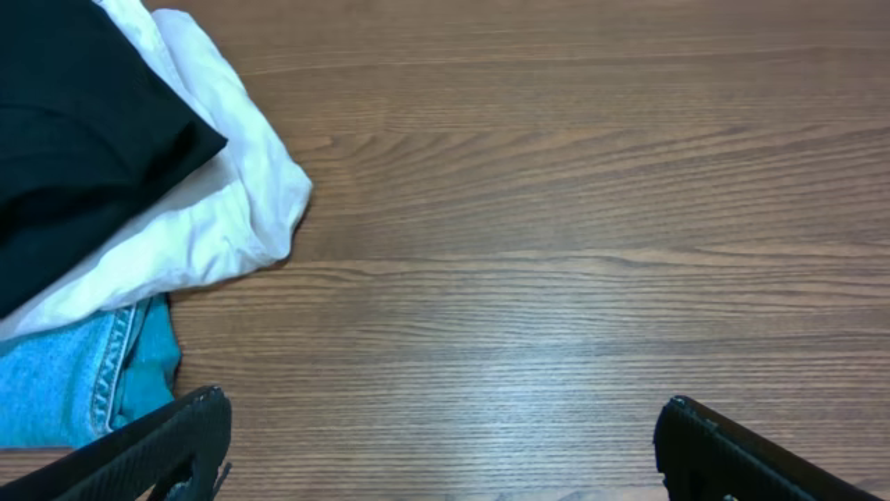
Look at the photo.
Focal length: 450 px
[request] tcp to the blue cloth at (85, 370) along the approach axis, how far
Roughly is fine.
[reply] Around 6 inches.
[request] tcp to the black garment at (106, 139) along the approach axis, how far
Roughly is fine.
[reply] Around 7 inches.
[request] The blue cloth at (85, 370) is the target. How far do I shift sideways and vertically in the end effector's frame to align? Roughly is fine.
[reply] Left 9 inches, down 4 inches.
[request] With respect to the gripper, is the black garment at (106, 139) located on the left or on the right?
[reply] Left.
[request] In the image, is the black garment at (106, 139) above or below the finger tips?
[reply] Above.
